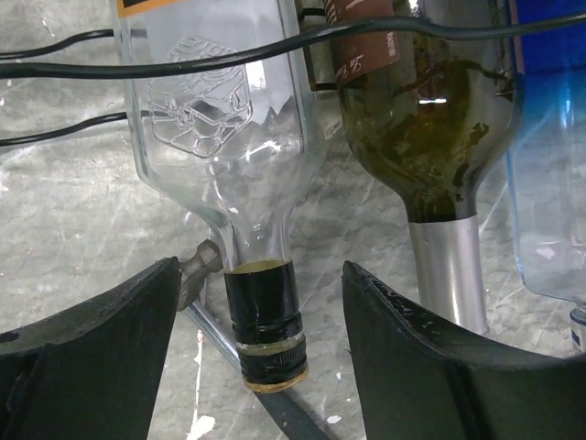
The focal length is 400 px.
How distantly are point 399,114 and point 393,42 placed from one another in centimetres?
2.6

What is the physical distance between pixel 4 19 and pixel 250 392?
0.776 ft

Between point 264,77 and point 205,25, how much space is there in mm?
25

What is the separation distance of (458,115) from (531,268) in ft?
0.339

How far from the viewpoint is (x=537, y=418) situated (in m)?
0.046

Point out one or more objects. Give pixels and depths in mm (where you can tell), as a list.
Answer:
- wine bottle (426,129): 155 mm
- clear bottle (214,111)

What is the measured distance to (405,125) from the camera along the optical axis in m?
0.155

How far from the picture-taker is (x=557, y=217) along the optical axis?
193 mm

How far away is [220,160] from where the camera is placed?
135 mm

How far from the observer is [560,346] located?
0.263 metres

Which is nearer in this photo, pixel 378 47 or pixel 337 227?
pixel 378 47

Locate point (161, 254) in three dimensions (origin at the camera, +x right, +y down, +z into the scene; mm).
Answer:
(-72, 19, 214)

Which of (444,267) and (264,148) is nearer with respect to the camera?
(264,148)

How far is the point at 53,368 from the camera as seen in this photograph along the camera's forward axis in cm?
6.3

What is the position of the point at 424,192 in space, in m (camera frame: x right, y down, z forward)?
(0.055, -0.012, 0.169)

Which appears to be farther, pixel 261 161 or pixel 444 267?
pixel 444 267

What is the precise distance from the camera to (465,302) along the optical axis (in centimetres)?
17.3

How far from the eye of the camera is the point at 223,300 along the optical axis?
0.733 ft
